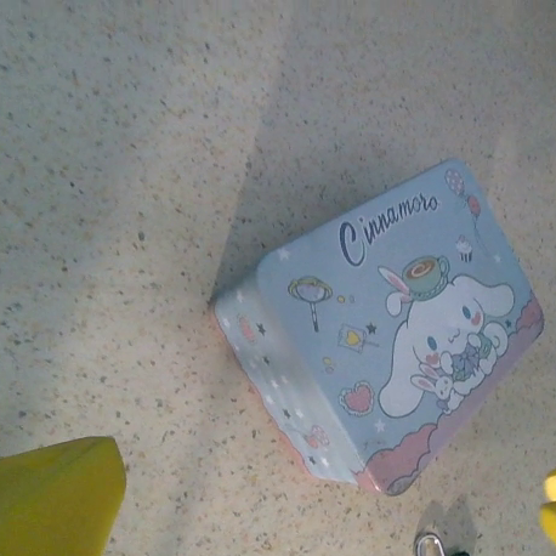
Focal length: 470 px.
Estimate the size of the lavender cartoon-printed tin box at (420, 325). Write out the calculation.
Real size: about 18.2 cm
Endpoints: (269, 409), (521, 270)
Apparent size = sqrt((521 - 269)^2 + (409 - 270)^2) = 288 px
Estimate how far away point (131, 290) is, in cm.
24.6
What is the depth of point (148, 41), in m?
0.286
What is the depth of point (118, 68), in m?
0.271
